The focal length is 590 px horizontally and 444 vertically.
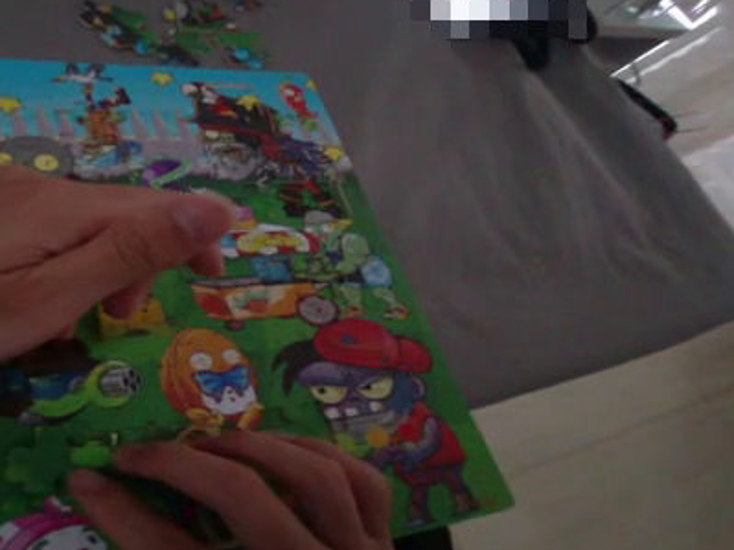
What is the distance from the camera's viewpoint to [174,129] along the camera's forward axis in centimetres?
27.5

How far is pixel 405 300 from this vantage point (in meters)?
0.296

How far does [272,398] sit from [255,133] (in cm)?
17.6

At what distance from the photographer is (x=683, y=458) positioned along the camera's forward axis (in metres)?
1.499

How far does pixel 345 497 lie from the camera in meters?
0.188

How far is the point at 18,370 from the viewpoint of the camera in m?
0.187

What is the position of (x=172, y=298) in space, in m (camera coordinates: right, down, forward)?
(-0.077, 0.013, 0.231)

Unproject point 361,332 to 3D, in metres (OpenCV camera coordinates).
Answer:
(-0.004, 0.034, 0.273)

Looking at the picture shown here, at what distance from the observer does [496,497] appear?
26.5cm

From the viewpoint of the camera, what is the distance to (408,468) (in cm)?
25.1

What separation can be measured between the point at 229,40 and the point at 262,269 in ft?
0.624

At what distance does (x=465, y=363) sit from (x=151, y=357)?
156 mm

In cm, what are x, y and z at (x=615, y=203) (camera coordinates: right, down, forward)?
(14.1, -5.8, 43.1)

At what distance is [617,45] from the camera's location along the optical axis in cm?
154.9

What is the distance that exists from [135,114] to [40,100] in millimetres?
46

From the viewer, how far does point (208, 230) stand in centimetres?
14.3

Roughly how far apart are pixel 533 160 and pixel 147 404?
1.012 ft
